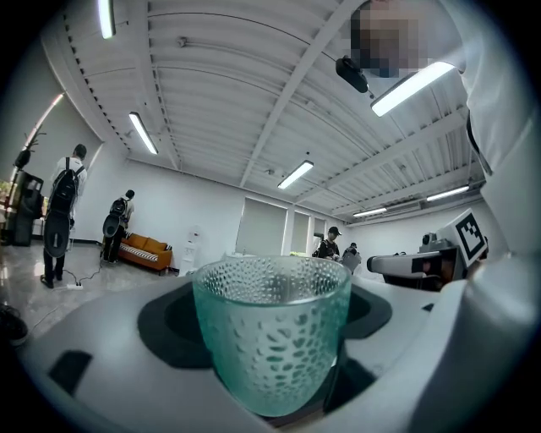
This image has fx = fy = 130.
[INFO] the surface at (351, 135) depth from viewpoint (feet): 5.3
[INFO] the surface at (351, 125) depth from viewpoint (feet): 4.7
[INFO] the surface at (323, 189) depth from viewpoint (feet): 10.3
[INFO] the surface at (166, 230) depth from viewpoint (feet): 9.1
